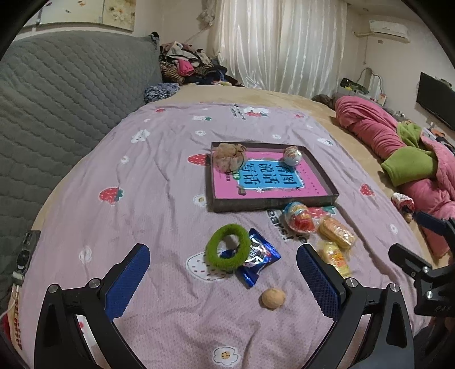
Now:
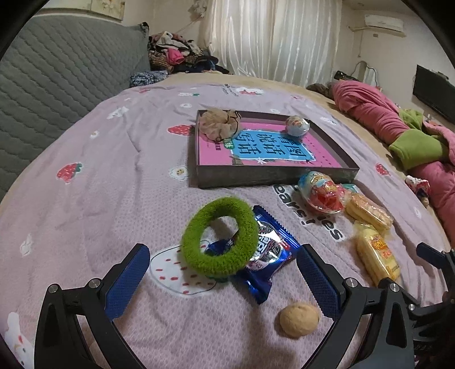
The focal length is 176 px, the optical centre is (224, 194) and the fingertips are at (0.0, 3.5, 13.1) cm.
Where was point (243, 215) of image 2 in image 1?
[242, 236]
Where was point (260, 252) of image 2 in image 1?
[251, 257]
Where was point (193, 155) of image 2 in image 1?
[209, 186]
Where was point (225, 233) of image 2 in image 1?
[232, 245]
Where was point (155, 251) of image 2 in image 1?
[190, 256]
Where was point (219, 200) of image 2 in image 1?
[228, 225]
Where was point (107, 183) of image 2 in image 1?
[147, 207]
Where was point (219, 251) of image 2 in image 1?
[228, 255]
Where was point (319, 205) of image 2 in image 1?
[295, 227]
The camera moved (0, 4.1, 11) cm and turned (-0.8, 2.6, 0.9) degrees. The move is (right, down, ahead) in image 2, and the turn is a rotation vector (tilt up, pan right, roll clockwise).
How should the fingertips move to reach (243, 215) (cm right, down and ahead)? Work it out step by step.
In image 1: (242, 236)
Lens distortion: too large to triangulate
Depth ≈ 14.8 cm
Right of the camera = (x - centre x) × depth / focal length = (243 - 224) × 14.8 / 176 = 1.6 cm
Down from the camera = (y - centre y) × depth / focal length = (215 - 194) × 14.8 / 176 = 1.8 cm
Offset = (right, down, depth) - fingertips = (1.6, 1.8, 14.8) - (0.0, 3.5, 13.1) = (1.6, -1.7, 1.7) cm
Between the fingers? no
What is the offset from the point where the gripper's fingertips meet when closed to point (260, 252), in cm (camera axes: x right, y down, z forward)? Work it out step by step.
In image 1: (251, 257)
Lens distortion: small
With the camera's turn undone = (251, 257) rotated by (0.8, -2.6, -0.9) degrees = (244, 254)
Disparity in x = 244 - 260 = -16 px
Pixels from centre = 244 - 224 = 20 px
Depth = (focal length × move right - pixels from centre × move ahead) / disparity = (176 × 0 - 20 × 11) / (-16) = (0 - 220) / (-16) = -220 / (-16) = 13.8 cm
Right of the camera ≈ 2.9 cm
Down from the camera ≈ 4.8 cm
Offset = (right, down, depth) - fingertips = (2.9, 4.8, 13.8) - (0.0, 3.5, 13.1) = (2.9, 1.3, 0.7) cm
Between the fingers? maybe
